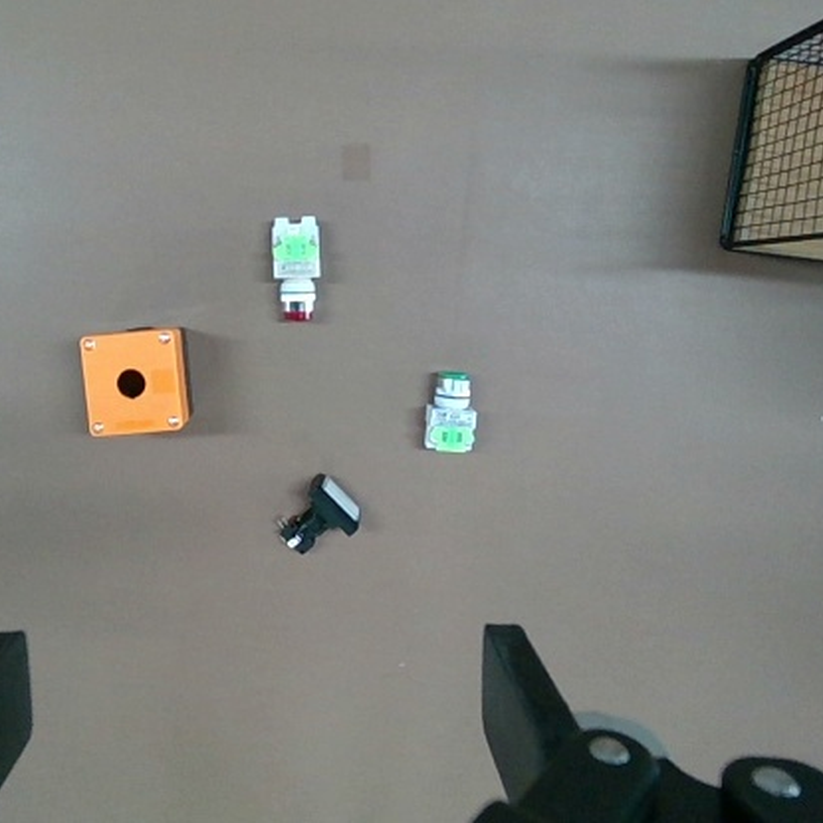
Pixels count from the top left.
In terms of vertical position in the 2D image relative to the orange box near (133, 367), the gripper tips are further down.
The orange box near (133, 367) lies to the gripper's left.
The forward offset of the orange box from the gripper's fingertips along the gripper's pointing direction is 17 inches.
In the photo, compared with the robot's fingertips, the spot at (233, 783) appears lower.
